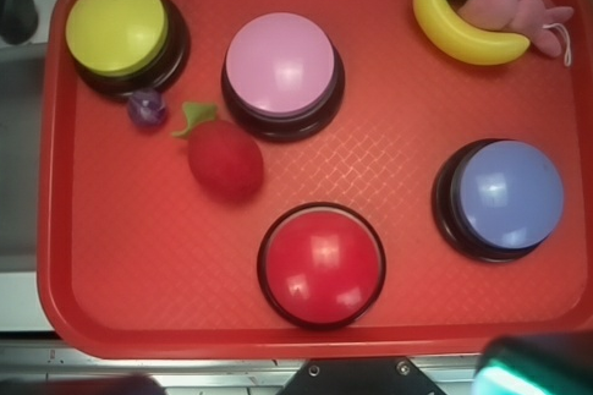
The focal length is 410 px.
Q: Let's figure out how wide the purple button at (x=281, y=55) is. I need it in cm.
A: 7.1
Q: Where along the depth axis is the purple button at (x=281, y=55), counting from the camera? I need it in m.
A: 0.260
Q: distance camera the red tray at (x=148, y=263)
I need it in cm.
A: 28.7
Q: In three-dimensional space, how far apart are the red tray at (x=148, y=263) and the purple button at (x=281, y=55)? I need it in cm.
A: 17.1
